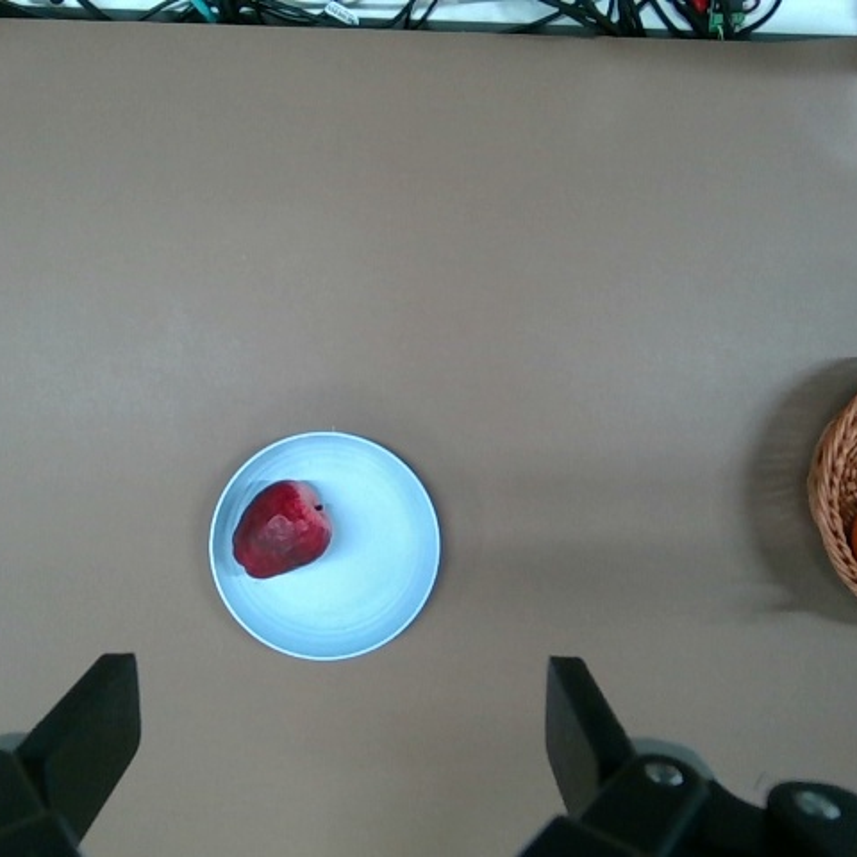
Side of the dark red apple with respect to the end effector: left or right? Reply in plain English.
The dark red apple is positioned to the gripper's left.

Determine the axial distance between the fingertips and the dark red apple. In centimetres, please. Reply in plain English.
In the gripper's forward direction, the gap from the tips to the dark red apple measures 37.9 centimeters.

